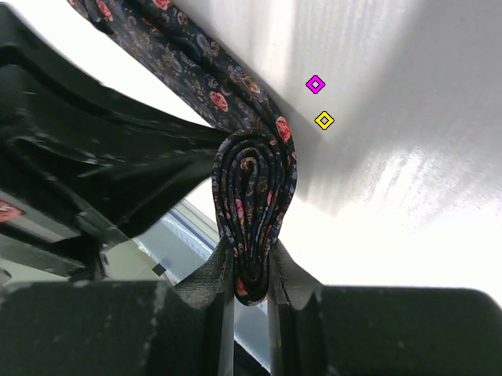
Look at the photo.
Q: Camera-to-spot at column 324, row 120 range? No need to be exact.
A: 15 cm
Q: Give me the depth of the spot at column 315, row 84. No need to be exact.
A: 14 cm
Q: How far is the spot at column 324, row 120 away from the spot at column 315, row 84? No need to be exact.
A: 2 cm
